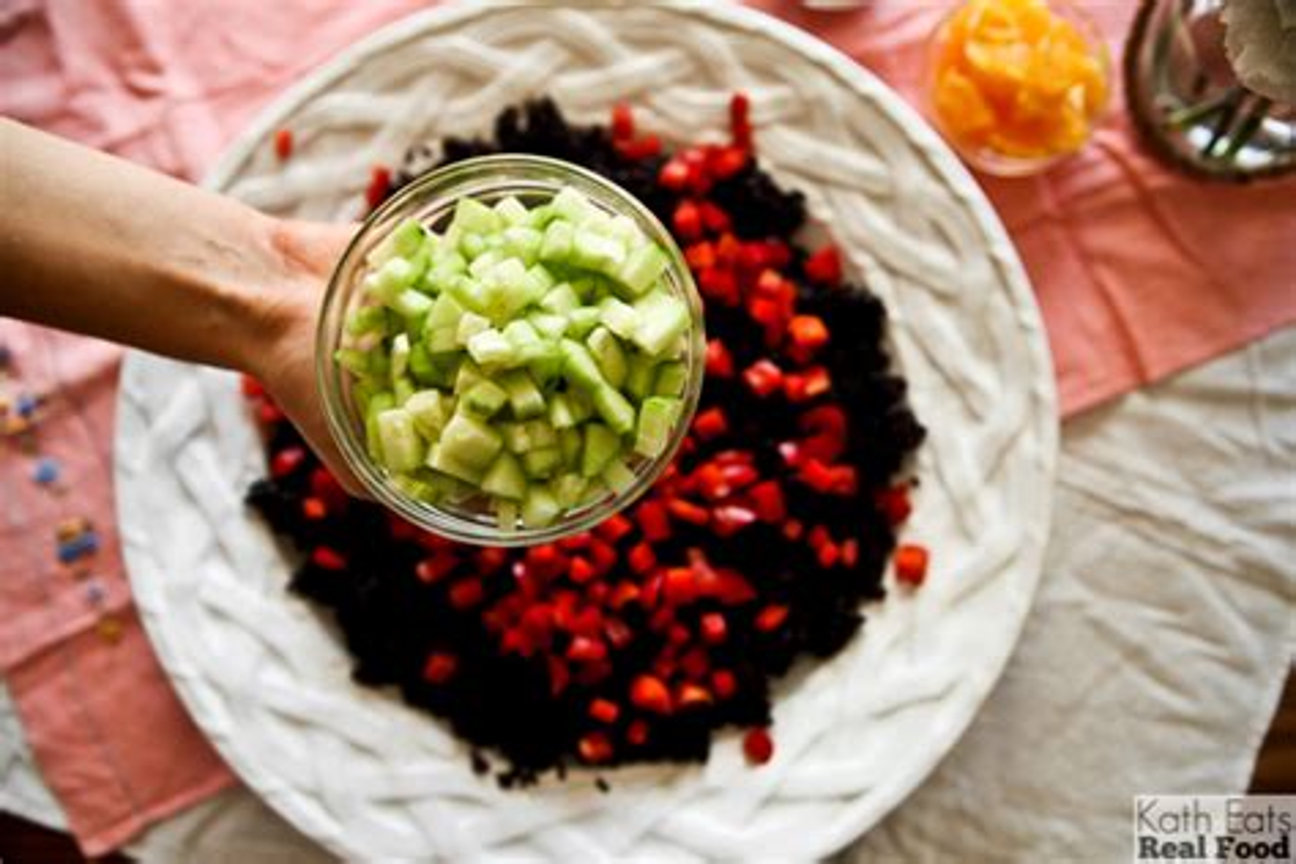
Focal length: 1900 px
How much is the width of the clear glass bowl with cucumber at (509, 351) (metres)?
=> 0.111 m.
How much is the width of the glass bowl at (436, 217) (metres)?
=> 0.116 m.
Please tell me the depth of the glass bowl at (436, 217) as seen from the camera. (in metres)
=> 0.584 m.
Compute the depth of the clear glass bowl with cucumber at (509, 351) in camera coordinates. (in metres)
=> 0.513 m.
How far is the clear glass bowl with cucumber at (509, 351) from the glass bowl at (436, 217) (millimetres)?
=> 88 mm.
